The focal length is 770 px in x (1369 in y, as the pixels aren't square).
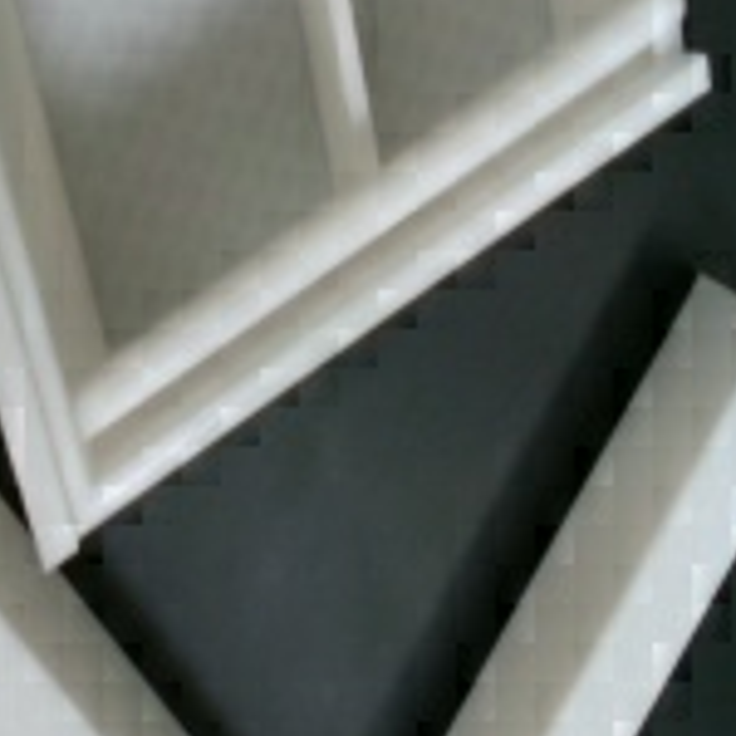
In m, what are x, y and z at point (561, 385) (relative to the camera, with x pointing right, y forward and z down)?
(0.055, 0.224, 0.003)

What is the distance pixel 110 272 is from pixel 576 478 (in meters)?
0.135

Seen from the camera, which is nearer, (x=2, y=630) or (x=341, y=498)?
(x=2, y=630)

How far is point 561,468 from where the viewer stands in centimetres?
22.9

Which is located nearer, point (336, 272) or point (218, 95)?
point (336, 272)

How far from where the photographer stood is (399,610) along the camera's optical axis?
22.2 centimetres

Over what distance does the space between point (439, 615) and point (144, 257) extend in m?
0.101

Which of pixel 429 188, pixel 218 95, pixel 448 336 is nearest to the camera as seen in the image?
pixel 429 188

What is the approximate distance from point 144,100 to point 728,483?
0.510ft

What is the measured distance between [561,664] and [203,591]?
9.5 cm

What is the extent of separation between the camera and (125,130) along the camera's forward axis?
0.181 m

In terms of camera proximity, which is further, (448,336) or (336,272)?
(448,336)

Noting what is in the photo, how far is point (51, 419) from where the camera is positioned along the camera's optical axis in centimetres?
13.4

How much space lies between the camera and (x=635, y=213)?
222mm

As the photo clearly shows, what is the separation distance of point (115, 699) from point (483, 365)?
4.29 inches

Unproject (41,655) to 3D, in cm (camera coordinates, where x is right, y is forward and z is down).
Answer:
(-7.5, 17.3, 3.7)

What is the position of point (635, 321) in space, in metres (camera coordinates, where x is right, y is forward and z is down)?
(0.076, 0.227, -0.007)

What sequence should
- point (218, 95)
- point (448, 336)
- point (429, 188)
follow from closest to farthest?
point (429, 188) → point (218, 95) → point (448, 336)

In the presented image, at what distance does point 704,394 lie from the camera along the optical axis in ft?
0.687

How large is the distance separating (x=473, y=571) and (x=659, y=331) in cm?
6.6

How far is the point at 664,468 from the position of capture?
0.688 ft

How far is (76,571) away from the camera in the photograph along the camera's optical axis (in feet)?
0.642

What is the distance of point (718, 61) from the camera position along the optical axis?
22.2cm
